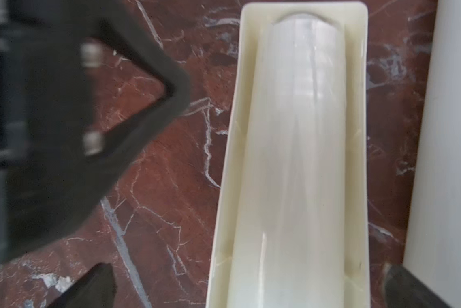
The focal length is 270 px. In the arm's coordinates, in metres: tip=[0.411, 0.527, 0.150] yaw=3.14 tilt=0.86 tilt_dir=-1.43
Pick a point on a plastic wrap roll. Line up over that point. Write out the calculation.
Plastic wrap roll: pixel (290, 169)
Where the gripper would land: (262, 264)
Offset right in the image ~ 0.017 m
Offset up in the image ~ 0.045 m
Image right, in the arm's axes = (cos(yaw), sin(yaw)) = (cos(3.14), sin(3.14)) = (-1.000, 0.002)
Image up, in the arm's axes = (-sin(yaw), cos(yaw)) = (-0.002, -1.000)
Move = offset right * image right + offset up * image up = 0.017 * (-1.000, 0.002) + 0.045 * (-0.002, -1.000) = (-0.017, -0.045) m
New position = tip + move = (0.411, 0.527) + (-0.017, -0.045) = (0.394, 0.482) m
Length of the move = sqrt((-0.017)**2 + (-0.045)**2) = 0.048 m
Lined up before moving (within 0.02 m)? 0.048 >= 0.02, so no
